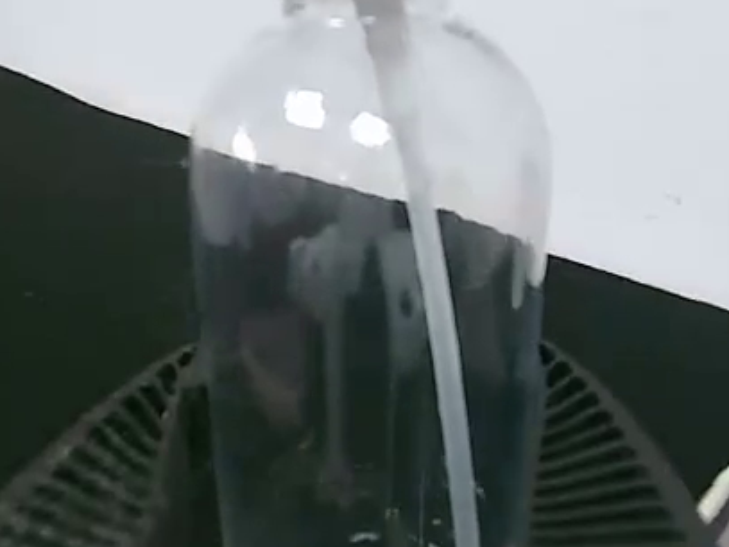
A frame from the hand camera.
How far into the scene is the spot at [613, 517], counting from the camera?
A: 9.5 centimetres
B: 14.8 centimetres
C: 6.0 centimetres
A
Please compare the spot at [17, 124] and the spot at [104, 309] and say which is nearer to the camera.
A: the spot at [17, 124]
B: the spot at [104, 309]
B
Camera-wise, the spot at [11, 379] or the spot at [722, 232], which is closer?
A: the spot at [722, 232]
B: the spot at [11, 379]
B
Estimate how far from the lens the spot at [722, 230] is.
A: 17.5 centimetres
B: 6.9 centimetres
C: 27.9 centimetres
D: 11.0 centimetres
C
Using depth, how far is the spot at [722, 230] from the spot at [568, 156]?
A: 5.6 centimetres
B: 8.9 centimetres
A
